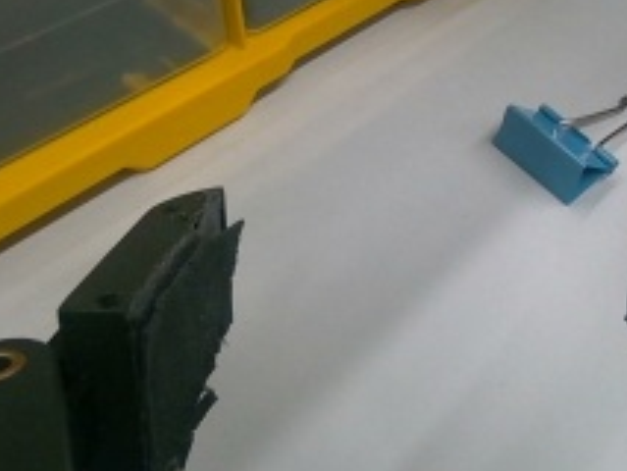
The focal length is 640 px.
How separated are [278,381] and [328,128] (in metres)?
0.12

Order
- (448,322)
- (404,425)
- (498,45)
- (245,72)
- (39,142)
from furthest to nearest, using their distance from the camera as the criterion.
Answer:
(498,45)
(245,72)
(39,142)
(448,322)
(404,425)

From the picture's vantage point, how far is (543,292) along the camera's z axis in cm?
21.7

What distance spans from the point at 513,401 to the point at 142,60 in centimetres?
18.0

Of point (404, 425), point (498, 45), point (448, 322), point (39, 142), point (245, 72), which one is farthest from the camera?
point (498, 45)

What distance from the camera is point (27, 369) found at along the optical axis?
0.07 metres

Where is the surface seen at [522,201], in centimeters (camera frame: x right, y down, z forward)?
(8.2, -1.3, 24.3)

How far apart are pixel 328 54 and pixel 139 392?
25.7 centimetres

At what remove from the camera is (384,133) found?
27.0 centimetres

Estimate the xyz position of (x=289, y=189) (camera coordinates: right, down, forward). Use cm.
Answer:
(-0.9, -1.8, 25.2)

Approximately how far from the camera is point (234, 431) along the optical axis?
0.19 m

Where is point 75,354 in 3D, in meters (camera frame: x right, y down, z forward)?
(-0.026, 0.013, 0.073)

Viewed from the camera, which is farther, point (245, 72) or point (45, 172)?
point (245, 72)

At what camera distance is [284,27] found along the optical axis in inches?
11.00

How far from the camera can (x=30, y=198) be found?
0.23 metres

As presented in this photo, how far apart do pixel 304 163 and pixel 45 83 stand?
0.10 meters

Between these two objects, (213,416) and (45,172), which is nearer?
(213,416)

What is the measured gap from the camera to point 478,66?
29.7cm

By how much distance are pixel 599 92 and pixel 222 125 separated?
0.564 ft

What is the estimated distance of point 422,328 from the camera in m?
0.21

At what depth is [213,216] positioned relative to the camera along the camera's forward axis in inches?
3.83

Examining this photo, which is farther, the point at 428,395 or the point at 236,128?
the point at 236,128

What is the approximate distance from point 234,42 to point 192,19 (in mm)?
23
